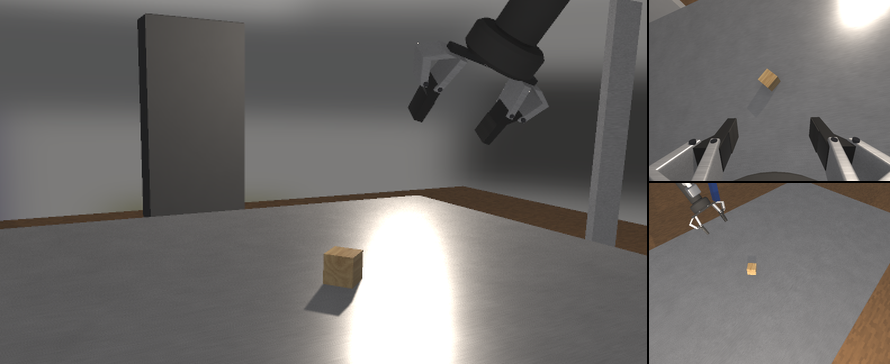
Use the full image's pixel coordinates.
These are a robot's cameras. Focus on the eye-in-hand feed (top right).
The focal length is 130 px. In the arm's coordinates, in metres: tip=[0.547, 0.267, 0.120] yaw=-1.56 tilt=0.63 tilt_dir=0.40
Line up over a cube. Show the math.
Cube: at (769, 80)
Spot straight below the gripper: (794, 126)
Gap right in the image ≈ -0.050 m
Gap up in the image ≈ 0.111 m
Image right, in the arm's axes = (cos(yaw), sin(yaw)) = (cos(-1.56), sin(-1.56)) = (0.011, -1.000)
Image up, in the arm's axes = (-sin(yaw), cos(yaw)) = (1.000, 0.011)
Move = gap right × image right + gap up × image up = -0.050 × (0.011, -1.000) + 0.111 × (1.000, 0.011) = (0.110, 0.051) m
New position = tip + move = (0.547, 0.267) + (0.110, 0.051) = (0.657, 0.318) m
Length of the move = √(0.110² + 0.051²) = 0.121 m
Lined up before the move (within 0.02 m)? 0.121 ≥ 0.02, so no
